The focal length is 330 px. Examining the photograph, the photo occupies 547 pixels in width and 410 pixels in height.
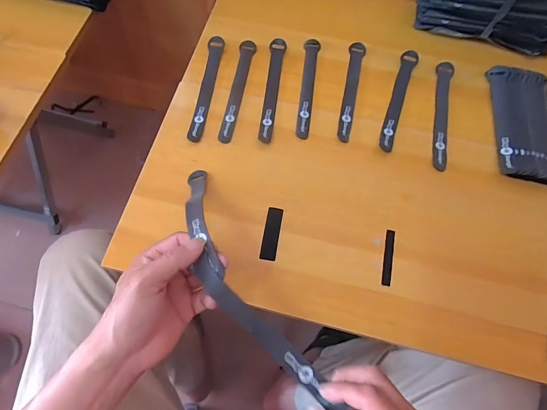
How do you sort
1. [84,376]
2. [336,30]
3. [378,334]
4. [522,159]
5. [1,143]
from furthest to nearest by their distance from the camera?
[336,30]
[522,159]
[1,143]
[378,334]
[84,376]

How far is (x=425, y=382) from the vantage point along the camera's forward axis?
42.4 centimetres

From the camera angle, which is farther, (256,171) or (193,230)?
(256,171)

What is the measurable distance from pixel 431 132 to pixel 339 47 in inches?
7.88

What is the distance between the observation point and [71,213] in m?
0.954

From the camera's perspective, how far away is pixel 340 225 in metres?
0.429

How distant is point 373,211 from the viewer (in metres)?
0.436

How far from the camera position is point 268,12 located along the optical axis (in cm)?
57.1

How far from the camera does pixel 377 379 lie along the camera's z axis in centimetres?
28.6

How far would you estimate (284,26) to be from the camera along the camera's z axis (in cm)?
55.8

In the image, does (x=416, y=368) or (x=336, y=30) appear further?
(x=336, y=30)

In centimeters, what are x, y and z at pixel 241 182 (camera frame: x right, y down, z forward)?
(-4.3, -2.9, 43.1)

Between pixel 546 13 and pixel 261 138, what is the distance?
1.494 feet

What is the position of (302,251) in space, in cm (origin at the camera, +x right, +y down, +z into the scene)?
(3.4, 5.8, 41.0)

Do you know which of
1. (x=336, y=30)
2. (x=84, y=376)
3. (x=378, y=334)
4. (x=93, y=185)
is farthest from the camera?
(x=93, y=185)

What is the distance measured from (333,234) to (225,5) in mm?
448

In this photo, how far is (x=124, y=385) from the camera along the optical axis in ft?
0.886

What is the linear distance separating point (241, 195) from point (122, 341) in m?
0.226

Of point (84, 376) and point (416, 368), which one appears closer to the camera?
point (84, 376)

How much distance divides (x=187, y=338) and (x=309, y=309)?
1.137ft

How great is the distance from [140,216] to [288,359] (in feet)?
0.781

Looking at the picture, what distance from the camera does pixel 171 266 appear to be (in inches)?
10.72

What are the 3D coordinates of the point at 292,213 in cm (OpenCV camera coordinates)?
(2.4, 1.1, 42.6)
